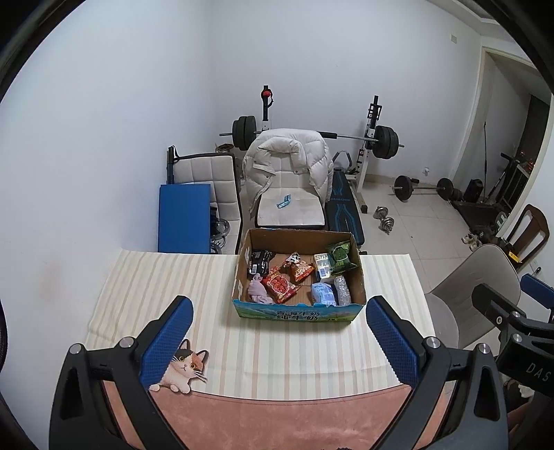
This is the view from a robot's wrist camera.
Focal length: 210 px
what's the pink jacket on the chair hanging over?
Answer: the jacket's white, and it's over the chair's back
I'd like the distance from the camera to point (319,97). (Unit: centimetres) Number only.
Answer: 164.1
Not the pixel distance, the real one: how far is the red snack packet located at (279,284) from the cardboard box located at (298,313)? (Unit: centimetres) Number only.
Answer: 11.1
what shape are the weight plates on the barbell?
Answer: round, like discs
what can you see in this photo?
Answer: a cardboard box of packets on a table with a striped cloth, a chair with a jacket on it, barbells with weights, a blue panel and a cat picture.
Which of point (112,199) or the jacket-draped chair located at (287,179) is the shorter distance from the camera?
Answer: point (112,199)
